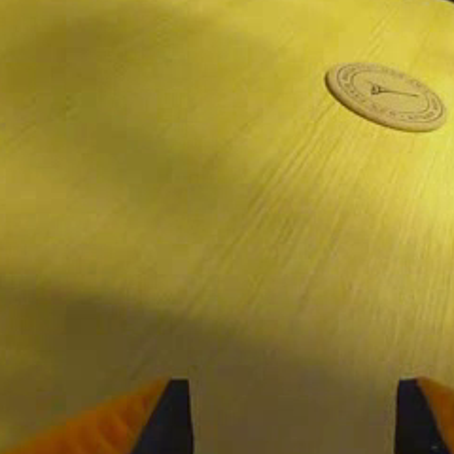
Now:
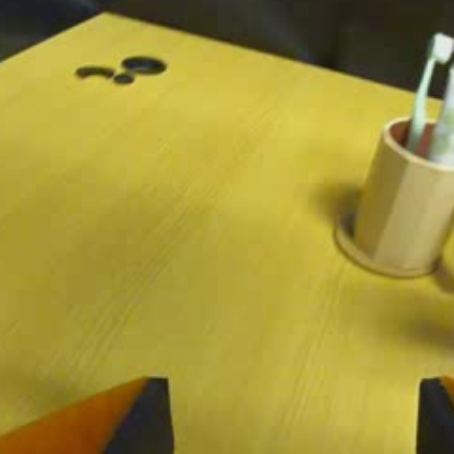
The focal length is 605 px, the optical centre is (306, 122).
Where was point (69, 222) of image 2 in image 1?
[33, 28]
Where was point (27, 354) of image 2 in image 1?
out of view
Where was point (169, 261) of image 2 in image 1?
[130, 71]
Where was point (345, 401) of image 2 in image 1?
[302, 229]
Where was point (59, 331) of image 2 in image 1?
out of view
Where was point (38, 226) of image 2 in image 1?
out of view
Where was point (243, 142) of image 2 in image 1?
out of view
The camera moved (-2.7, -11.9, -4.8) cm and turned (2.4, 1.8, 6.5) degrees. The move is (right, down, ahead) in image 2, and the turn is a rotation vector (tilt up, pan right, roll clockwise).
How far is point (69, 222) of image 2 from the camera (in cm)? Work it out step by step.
Match in image 1: (33, 28)
Lens distortion: too large to triangulate
Depth by eye ≈ 42.0 cm
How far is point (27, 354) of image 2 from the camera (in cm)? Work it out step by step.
Match in image 1: out of view, so can't triangulate
Depth by eye ≈ 30.2 cm
